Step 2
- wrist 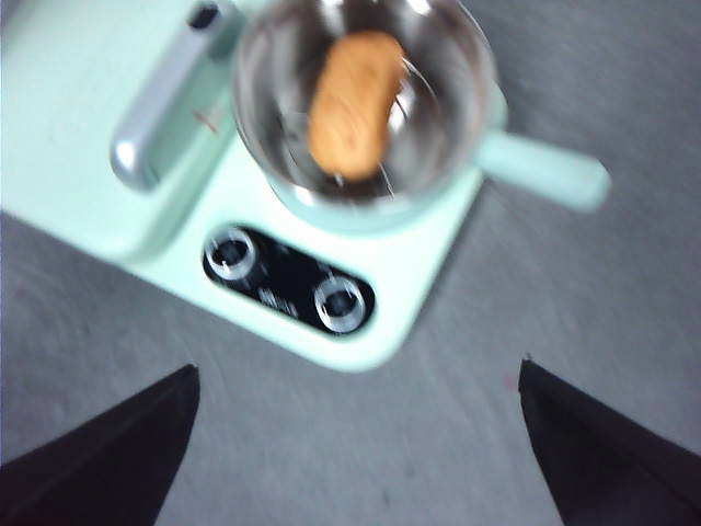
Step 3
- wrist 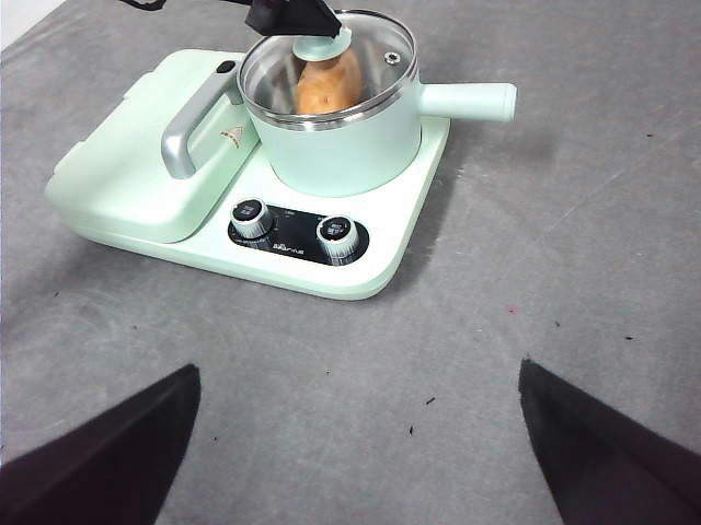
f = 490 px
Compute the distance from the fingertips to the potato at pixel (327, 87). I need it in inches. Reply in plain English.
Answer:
Straight-line range from the fingertips to the potato at pixel (327, 87): 13.7 inches.
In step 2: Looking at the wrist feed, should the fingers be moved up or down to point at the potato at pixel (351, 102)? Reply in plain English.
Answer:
The gripper, to aim squarely at the potato at pixel (351, 102), must move in the image up.
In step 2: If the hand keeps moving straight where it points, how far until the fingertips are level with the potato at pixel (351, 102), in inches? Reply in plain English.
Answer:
The fingertips would come level with the potato at pixel (351, 102) after a forward move of 7.7 inches.
